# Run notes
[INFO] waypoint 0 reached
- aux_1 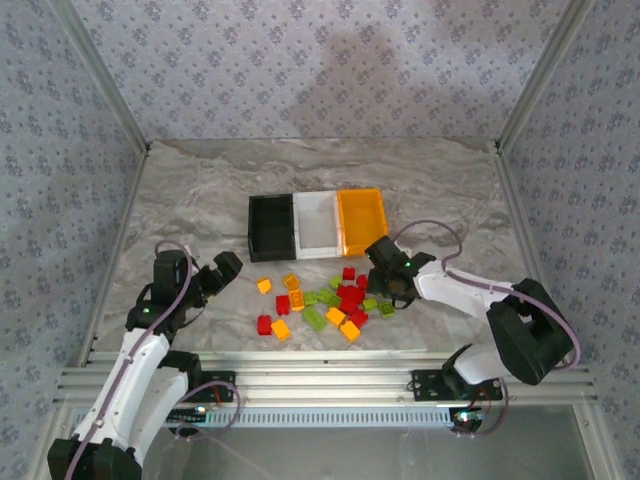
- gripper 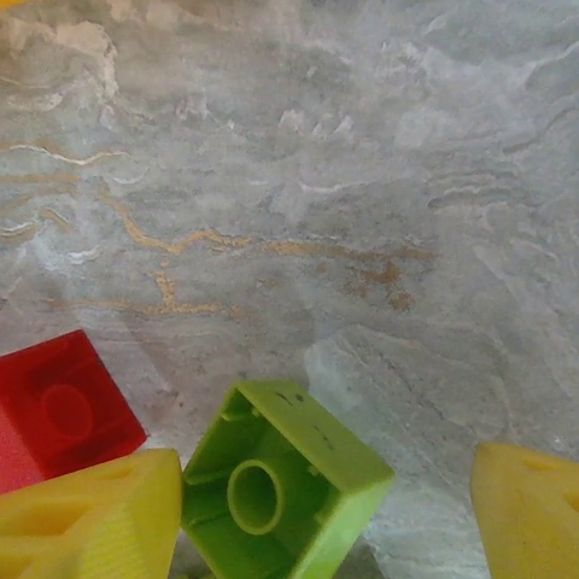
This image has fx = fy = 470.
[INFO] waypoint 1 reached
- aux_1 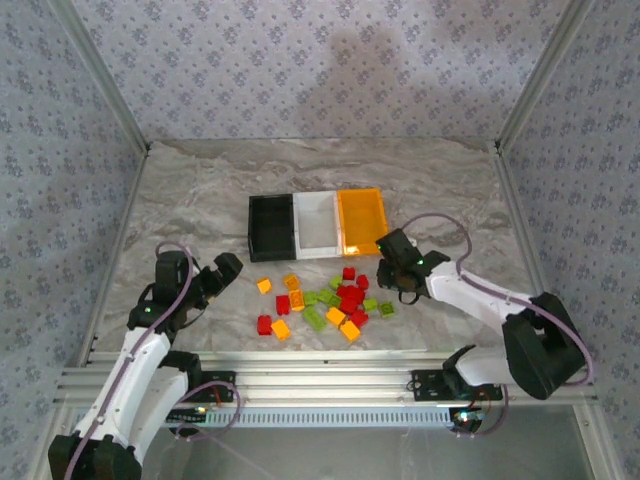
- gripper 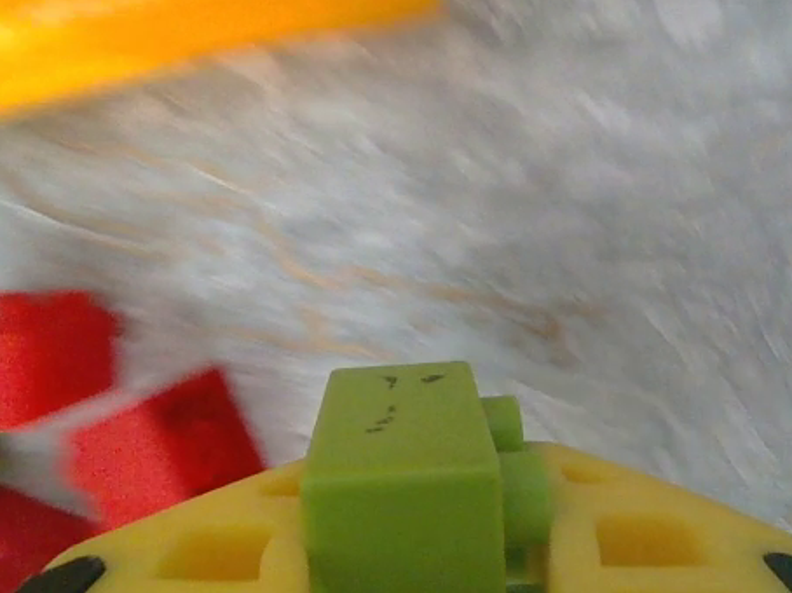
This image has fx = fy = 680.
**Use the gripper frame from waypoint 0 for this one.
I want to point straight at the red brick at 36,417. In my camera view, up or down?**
up

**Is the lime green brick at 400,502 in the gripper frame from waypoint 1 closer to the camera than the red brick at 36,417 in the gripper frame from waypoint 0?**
Yes

